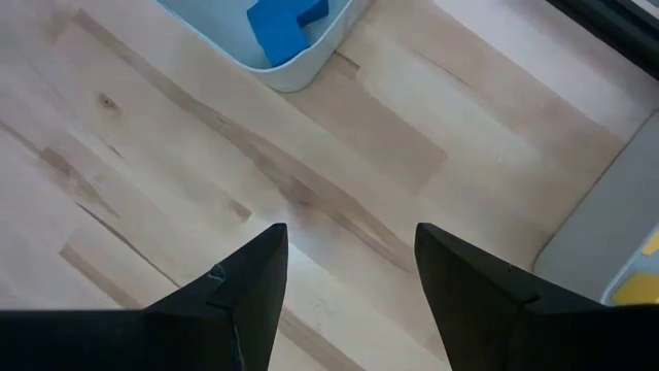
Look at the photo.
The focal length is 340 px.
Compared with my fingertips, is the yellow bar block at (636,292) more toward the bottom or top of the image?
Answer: bottom
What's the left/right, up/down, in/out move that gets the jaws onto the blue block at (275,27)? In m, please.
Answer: left by 0.048 meters / up by 0.077 meters / forward by 0.164 meters
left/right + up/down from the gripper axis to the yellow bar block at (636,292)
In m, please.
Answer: right by 0.217 meters / down by 0.104 meters
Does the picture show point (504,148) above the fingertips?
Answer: yes
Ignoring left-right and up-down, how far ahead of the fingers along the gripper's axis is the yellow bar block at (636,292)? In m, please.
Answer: 0.105 meters
